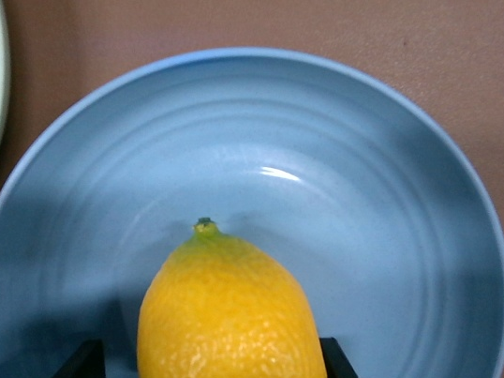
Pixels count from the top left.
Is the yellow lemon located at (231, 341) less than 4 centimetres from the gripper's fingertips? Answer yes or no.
no
